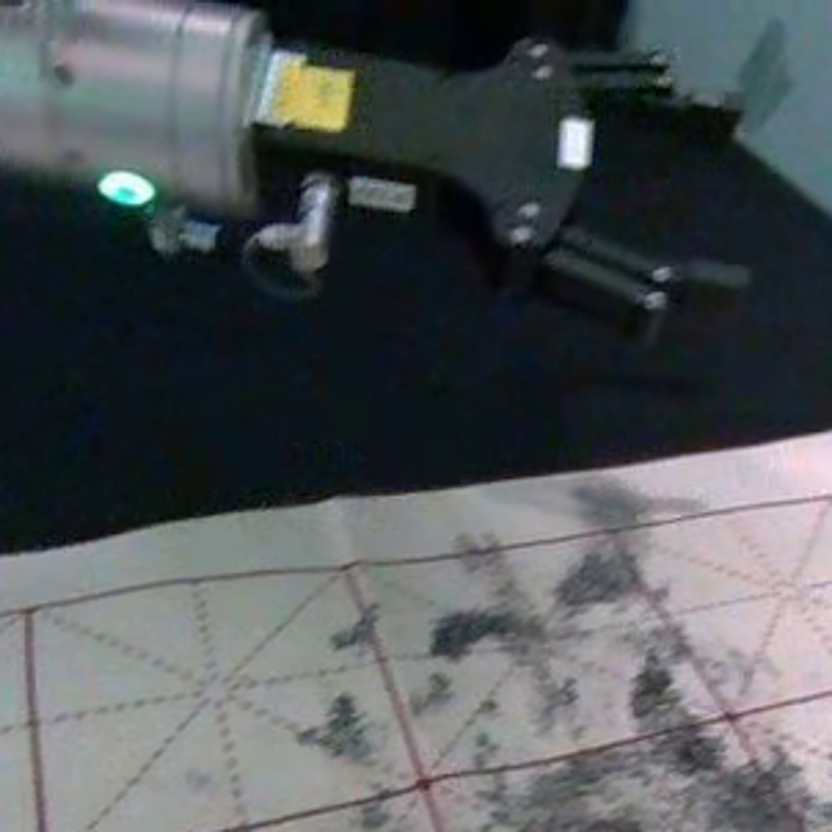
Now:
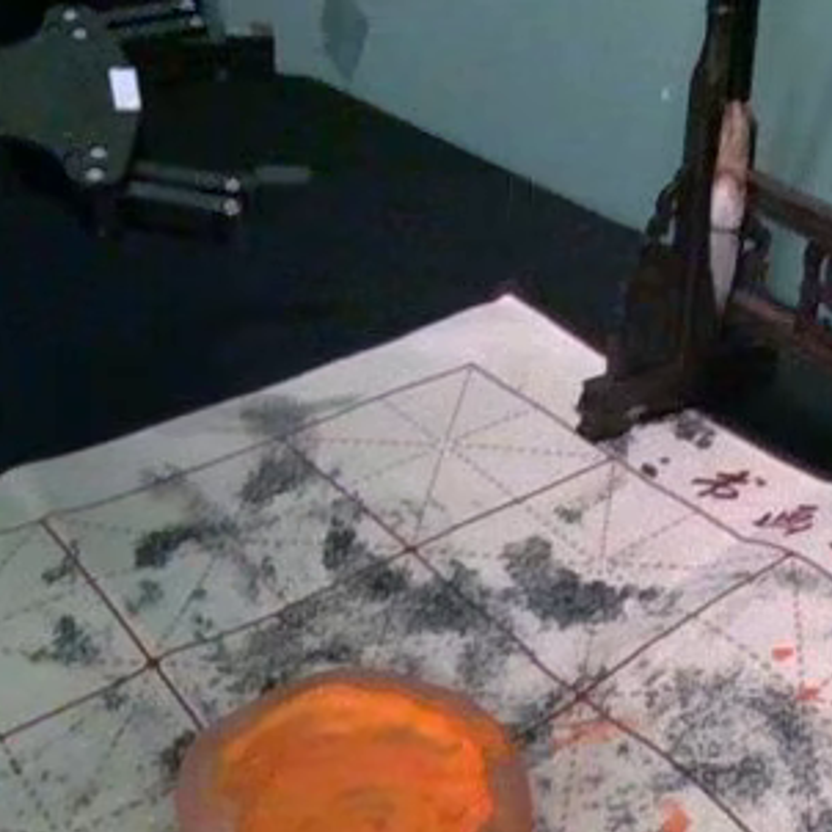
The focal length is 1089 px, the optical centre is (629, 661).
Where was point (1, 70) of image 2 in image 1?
[454, 98]
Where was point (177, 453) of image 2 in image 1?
[500, 522]
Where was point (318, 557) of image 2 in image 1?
[625, 698]
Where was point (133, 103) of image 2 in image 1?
[579, 160]
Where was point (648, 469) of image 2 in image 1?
out of view
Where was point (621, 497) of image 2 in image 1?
out of view
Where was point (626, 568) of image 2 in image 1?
out of view
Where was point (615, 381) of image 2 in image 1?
out of view
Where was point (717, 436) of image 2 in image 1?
out of view
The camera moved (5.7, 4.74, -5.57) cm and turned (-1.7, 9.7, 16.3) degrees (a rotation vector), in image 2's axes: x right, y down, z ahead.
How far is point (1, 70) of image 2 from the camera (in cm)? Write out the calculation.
In image 1: (454, 98)
Lens distortion: too large to triangulate
Depth by eye ≈ 35.5 cm
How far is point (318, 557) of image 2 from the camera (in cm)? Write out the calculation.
In image 1: (625, 698)
Lens distortion: small
With the camera's turn undone = (625, 698) rotated by (1.7, -9.7, -16.3) degrees = (447, 692)
Disparity in y = 692 - 557 = 135 px
Pixels from centre = 692 - 661 = 31 px
Depth = (focal length · move down - pixels from centre · move ahead) / disparity = (1089 · 4.74 - 31 · (-5.57)) / 135 = (5161.86 - (-172.67)) / 135 = 5334.53 / 135 = 39.5 cm
